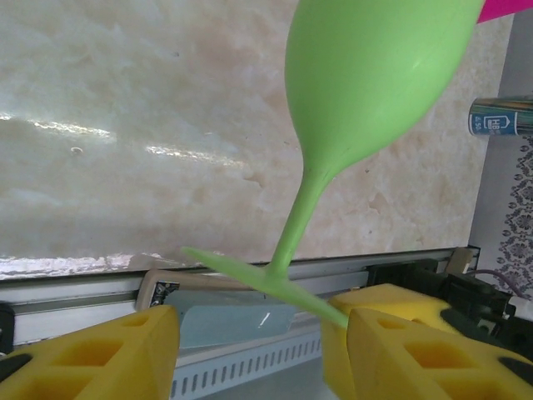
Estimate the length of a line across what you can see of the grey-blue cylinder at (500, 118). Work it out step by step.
True size ≈ 6.2 cm
Opposite edges: (500, 97), (500, 134)
Size in the image = 134 − 97 = 37 px
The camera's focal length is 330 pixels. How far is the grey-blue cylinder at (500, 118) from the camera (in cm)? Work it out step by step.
Distance from the camera = focal length × true size ÷ size in the image = 330 × 6.2 ÷ 37 = 55.3 cm
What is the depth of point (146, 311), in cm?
8.6
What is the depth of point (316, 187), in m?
0.133
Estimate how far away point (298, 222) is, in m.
0.131
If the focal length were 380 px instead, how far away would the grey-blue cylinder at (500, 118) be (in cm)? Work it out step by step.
Distance from the camera = focal length × true size ÷ size in the image = 380 × 6.2 ÷ 37 = 63.7 cm
